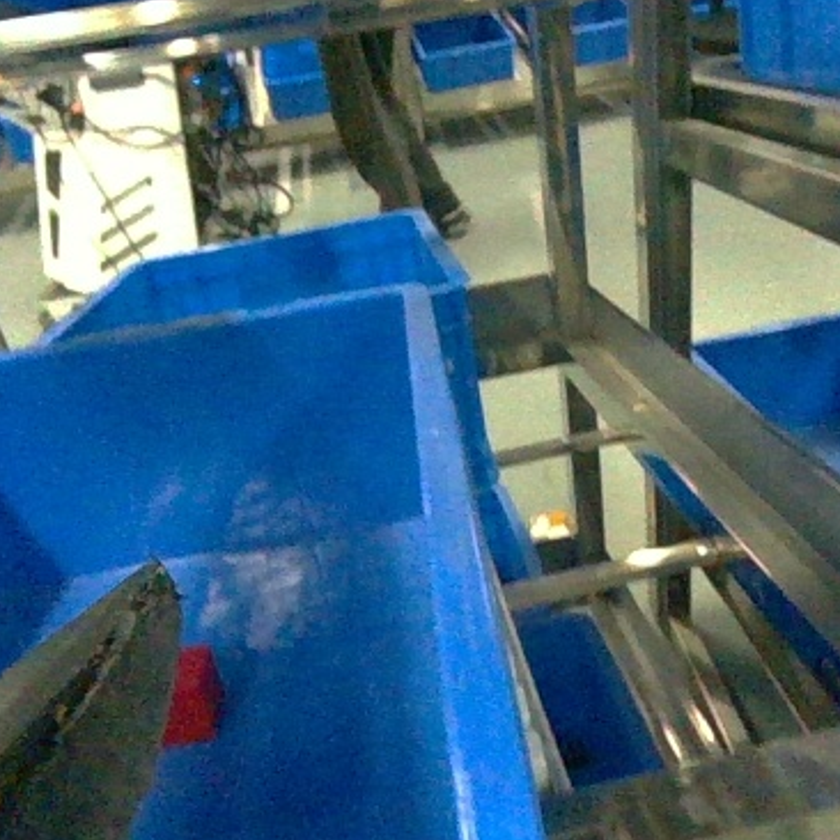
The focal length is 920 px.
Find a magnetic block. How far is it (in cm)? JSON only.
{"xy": [198, 694], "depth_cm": 46.8}
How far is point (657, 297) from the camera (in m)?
1.04
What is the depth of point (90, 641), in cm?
8.3
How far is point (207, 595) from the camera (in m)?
0.60
